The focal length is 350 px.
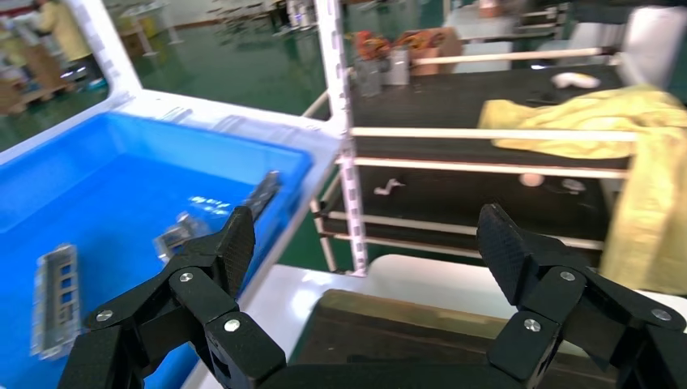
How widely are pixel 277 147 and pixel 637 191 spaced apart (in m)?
1.034

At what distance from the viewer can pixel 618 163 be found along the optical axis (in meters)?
0.992

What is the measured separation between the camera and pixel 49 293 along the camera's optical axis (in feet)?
1.181

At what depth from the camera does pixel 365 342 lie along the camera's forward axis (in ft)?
2.036

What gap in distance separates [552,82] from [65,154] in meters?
1.712

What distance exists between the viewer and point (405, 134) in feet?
3.622

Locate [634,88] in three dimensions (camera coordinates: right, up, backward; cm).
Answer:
(88.9, 33.7, -106.8)

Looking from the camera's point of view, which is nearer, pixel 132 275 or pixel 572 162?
pixel 132 275

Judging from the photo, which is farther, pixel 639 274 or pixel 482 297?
pixel 639 274

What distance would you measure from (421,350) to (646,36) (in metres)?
2.133

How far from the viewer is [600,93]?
1110 mm

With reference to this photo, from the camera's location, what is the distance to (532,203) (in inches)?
59.01

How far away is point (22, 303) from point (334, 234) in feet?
3.723

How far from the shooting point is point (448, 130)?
1.088 meters

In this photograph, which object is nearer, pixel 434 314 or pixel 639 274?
pixel 434 314

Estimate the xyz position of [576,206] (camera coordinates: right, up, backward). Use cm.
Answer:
(97.6, -3.1, -147.1)

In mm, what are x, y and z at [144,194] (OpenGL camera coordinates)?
(-293, 6, -514)

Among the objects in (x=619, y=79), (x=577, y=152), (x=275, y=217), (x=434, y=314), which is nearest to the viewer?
(x=275, y=217)

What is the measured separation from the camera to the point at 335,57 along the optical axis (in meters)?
0.571

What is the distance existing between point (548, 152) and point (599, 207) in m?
0.627

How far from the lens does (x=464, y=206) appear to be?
1.497 meters

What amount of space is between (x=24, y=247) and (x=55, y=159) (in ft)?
0.478

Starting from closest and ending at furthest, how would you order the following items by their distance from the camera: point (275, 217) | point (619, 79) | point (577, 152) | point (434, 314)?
point (275, 217) < point (434, 314) < point (577, 152) < point (619, 79)
